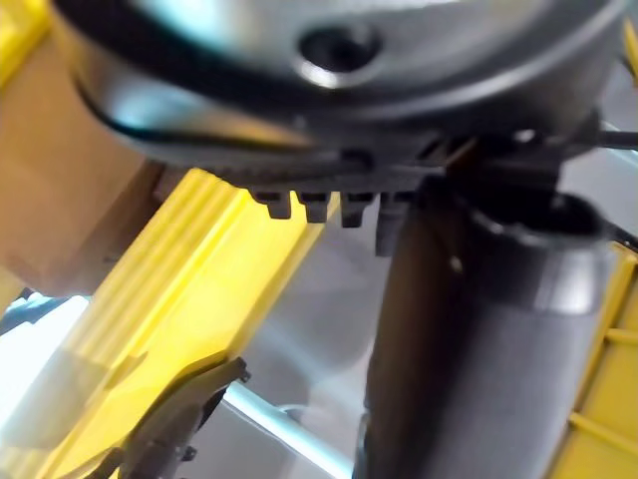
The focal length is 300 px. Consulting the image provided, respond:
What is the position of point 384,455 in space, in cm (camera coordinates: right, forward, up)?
(1.1, 6.3, -4.2)

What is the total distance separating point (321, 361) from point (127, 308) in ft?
2.733

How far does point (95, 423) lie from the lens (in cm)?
23.5

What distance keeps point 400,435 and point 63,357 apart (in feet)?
0.916

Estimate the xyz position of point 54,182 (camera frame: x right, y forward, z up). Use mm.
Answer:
(-418, 441, 113)

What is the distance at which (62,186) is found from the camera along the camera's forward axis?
0.441 meters

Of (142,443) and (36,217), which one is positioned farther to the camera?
(36,217)

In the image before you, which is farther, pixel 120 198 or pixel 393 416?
pixel 120 198

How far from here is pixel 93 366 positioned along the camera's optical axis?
8.86 inches

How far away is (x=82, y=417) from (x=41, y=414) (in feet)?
0.109

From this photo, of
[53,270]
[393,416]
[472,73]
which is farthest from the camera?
[53,270]

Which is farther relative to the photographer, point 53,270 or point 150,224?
point 53,270

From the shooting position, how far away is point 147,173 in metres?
0.456

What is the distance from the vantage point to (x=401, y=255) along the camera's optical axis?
64mm

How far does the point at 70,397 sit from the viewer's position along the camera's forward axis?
0.732 ft

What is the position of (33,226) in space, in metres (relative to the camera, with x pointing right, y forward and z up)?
(-0.448, 0.438, 0.047)

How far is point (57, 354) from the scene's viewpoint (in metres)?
0.226

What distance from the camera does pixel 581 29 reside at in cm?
3.7

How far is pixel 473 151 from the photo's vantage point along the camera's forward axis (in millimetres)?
52

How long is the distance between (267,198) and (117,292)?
7.36 inches

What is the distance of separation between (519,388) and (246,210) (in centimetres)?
24.6

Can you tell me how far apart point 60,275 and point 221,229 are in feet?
1.214

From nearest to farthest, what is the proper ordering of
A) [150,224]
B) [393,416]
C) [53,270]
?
1. [393,416]
2. [150,224]
3. [53,270]
